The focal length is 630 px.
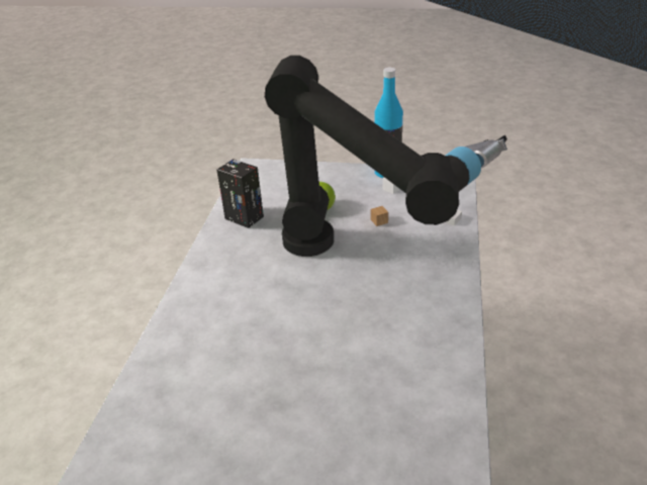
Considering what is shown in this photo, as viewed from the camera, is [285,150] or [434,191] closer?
[434,191]

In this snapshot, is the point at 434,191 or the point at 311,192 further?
the point at 311,192

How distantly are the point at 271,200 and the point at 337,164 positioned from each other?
0.258 meters

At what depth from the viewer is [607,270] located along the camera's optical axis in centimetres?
261.4

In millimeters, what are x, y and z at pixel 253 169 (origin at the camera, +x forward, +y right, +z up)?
(1519, -171, 178)

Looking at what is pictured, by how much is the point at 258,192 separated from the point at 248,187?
0.046m

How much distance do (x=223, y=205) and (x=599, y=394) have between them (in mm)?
1423

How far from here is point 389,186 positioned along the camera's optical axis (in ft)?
5.499

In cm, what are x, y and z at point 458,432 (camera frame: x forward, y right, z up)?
(105.9, 22.9, -32.3)

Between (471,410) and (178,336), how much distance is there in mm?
594

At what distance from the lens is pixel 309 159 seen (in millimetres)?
1355

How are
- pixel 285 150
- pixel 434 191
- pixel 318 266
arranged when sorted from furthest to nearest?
pixel 318 266, pixel 285 150, pixel 434 191

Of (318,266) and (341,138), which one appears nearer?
(341,138)

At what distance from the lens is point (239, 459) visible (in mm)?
1038

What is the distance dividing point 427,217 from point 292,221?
1.274 ft

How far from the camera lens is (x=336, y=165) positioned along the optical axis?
5.973 ft

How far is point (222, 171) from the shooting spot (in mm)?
1519

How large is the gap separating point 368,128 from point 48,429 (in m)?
1.586

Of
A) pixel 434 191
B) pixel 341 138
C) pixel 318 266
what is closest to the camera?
pixel 434 191

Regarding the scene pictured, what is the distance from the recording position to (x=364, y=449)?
1.042 m

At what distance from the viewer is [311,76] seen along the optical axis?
1.268 meters

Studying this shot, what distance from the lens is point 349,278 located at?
4.602 ft

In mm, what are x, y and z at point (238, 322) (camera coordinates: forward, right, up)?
(1303, -178, -167)
